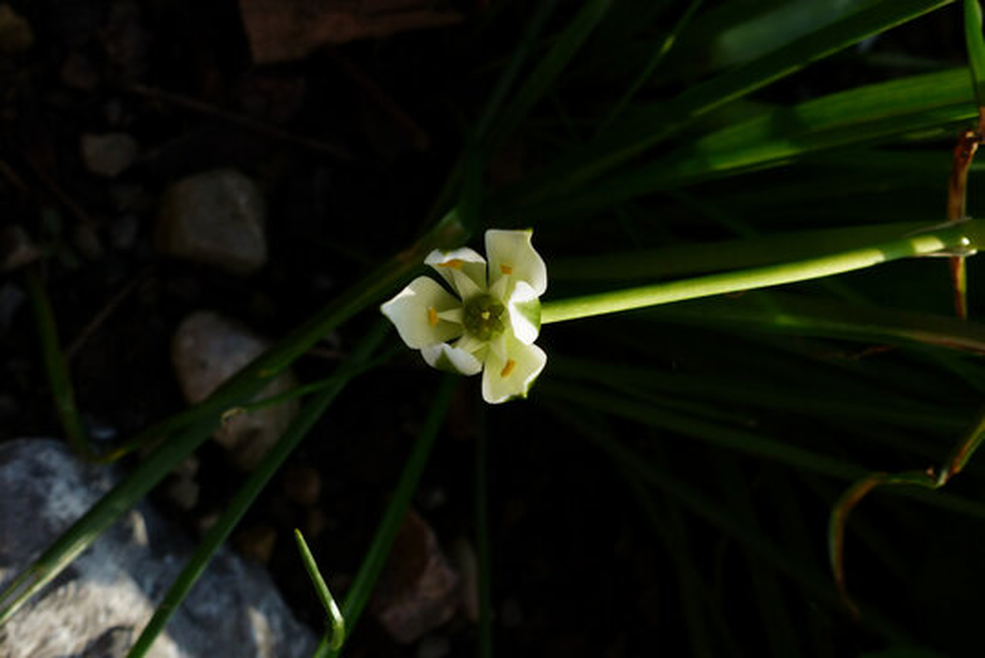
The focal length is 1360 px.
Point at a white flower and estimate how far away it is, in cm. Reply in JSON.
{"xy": [479, 313], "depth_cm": 18.5}
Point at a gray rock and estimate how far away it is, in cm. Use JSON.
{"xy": [214, 366], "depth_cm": 23.6}
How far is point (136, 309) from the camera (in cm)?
24.0
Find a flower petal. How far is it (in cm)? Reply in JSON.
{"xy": [423, 313], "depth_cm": 18.2}
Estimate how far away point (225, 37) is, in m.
0.246
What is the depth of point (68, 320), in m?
0.236
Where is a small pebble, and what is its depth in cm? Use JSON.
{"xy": [214, 222], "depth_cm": 24.0}
